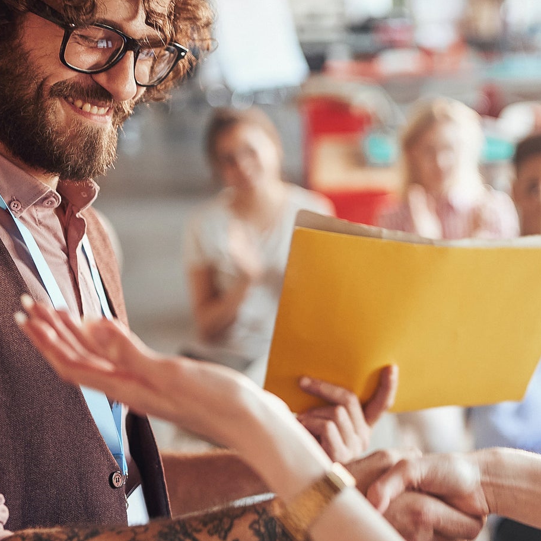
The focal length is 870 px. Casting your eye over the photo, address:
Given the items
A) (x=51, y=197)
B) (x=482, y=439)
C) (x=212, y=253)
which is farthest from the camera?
(x=212, y=253)

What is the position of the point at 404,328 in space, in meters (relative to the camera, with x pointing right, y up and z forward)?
(0.18, -0.08, 1.15)

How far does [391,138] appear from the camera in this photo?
5.99m

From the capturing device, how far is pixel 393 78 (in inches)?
342

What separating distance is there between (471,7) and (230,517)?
15681 millimetres

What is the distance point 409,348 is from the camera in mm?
1178

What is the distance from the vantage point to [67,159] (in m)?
1.06

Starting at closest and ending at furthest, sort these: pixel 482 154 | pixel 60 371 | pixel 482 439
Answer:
1. pixel 60 371
2. pixel 482 439
3. pixel 482 154

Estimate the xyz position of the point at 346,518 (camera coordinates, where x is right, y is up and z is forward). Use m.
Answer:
(0.07, -0.22, 0.76)

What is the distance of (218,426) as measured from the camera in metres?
0.76

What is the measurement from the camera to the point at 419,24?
15.5 metres

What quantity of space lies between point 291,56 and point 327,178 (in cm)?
173

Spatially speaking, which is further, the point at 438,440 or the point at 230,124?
the point at 230,124

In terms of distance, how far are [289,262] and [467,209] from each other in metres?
2.46

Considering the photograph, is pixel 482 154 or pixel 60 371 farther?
pixel 482 154

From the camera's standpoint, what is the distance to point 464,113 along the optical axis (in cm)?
352

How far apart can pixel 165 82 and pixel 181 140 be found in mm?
6670

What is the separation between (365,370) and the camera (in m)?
1.18

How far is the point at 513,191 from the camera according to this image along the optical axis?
8.93 feet

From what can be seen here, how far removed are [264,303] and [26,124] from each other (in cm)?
216

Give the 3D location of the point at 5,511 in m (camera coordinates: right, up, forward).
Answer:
(-0.26, -0.24, 0.85)

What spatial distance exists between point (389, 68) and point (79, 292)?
975 centimetres

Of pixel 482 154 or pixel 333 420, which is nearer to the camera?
pixel 333 420
